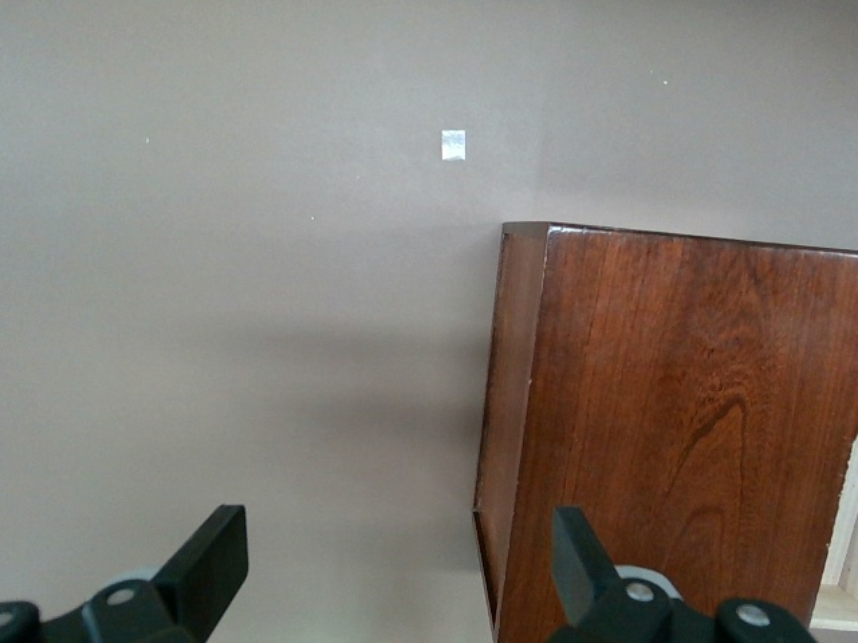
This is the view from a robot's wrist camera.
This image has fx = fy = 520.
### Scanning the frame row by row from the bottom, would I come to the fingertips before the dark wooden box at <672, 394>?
Yes.

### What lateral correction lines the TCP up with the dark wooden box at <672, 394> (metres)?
0.185 m right.

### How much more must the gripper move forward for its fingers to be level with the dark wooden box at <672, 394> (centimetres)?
Around 21.4 cm.

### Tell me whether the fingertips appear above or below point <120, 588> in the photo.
Above.

